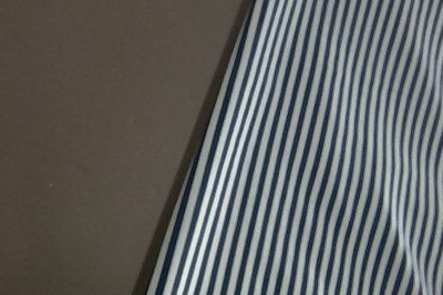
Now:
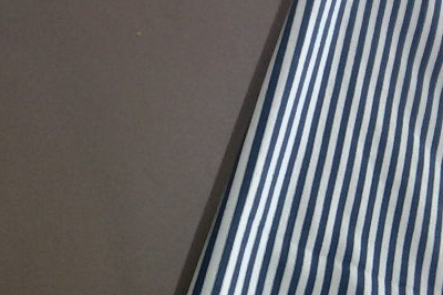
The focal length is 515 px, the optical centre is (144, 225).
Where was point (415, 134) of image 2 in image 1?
[311, 266]
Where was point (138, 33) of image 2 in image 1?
[49, 185]
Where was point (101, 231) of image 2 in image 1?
out of view
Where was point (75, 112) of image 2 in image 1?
out of view
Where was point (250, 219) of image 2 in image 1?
out of view
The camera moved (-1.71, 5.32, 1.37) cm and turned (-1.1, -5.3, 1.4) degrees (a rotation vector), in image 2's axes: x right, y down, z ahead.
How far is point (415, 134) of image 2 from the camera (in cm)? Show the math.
Same point in image 1: (311, 266)
Lens distortion: small
With the camera's turn undone = (311, 266) rotated by (1.1, 5.3, -1.4) degrees = (366, 253)
Parallax in y = 253 − 134 = 119 px
Pixels from centre = 253 − 225 = 28 px
Depth = (focal length × move down − pixels from centre × move ahead) ÷ parallax = (515 × 5.32 − 28 × 1.37) ÷ 119 = (2739.8 − 38.36) ÷ 119 = 2701.44 ÷ 119 = 22.7 cm
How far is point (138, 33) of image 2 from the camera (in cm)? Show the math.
Same point in image 1: (49, 185)
Lens distortion: small
With the camera's turn undone = (49, 185) rotated by (1.1, 5.3, -1.4) degrees = (96, 177)
Parallax in y = 177 − 33 = 144 px
Pixels from centre = 177 − 225 = -48 px
Depth = (focal length × move down − pixels from centre × move ahead) ÷ parallax = (515 × 5.32 − (-48) × 1.37) ÷ 144 = (2739.8 − (-65.76)) ÷ 144 = 2805.56 ÷ 144 = 19.5 cm
